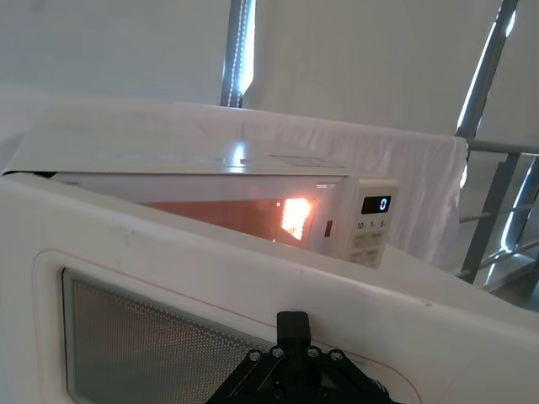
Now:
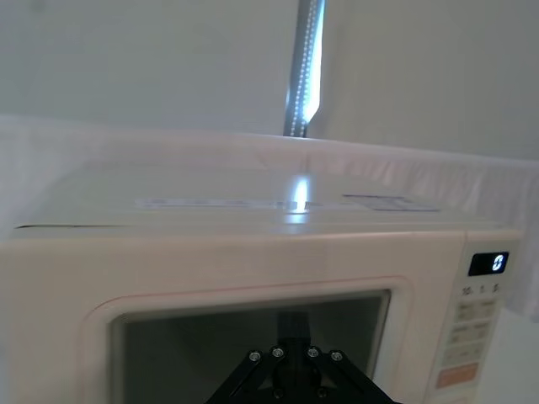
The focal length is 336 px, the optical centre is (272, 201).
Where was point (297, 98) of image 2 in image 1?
[233, 71]
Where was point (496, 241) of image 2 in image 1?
[380, 188]
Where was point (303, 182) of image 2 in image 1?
[239, 145]
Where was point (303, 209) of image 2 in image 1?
[238, 164]
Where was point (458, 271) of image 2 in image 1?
[353, 209]
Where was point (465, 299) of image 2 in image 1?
[359, 231]
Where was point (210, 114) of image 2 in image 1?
[148, 84]
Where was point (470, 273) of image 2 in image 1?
[362, 212]
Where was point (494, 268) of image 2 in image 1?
[381, 208]
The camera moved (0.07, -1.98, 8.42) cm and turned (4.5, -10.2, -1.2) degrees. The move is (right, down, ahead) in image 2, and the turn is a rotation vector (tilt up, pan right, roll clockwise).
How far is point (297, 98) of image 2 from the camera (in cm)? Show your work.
Match in image 1: (233, 71)
Lens distortion: small
Without the rotation = (233, 71) rotated by (-4.5, 10.2, 1.2) degrees = (296, 101)
Shift in y = 101 - 98 = 3 px, too small to triangulate
Estimated depth ≈ 83.1 cm
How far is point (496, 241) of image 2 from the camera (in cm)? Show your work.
Match in image 1: (380, 188)
Lens distortion: small
Without the rotation = (380, 188) rotated by (-4.5, 10.2, 1.2) degrees = (451, 218)
Shift in x = 451 - 496 = -45 px
Pixels from centre = 451 - 272 = 179 px
Depth = (focal length · move right - pixels from centre · move ahead) / shift = (336 · 0.07 - 179 · 8.42) / (-45) = (23.52 - 1507.18) / (-45) = -1483.66 / (-45) = 33.0 cm
